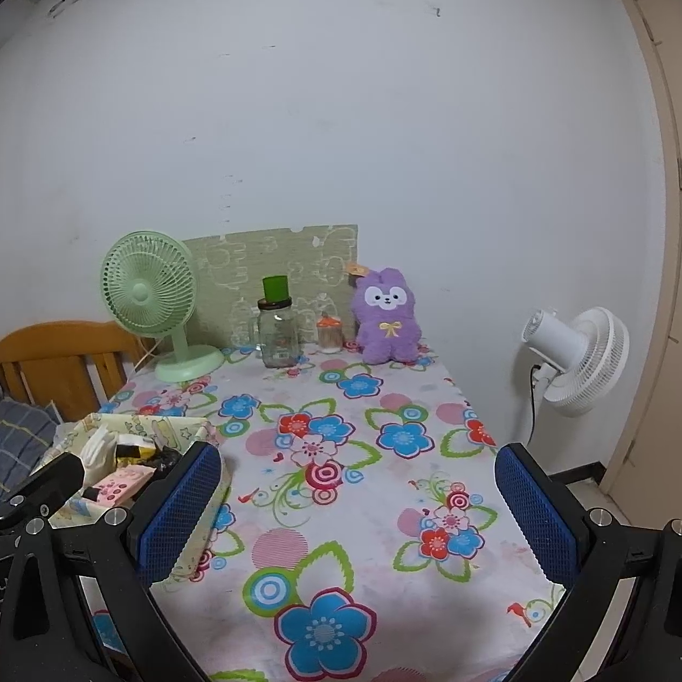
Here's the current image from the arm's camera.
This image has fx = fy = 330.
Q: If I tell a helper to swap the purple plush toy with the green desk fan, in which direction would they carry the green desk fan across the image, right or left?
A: right
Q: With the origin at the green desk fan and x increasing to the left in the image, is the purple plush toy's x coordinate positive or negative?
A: negative
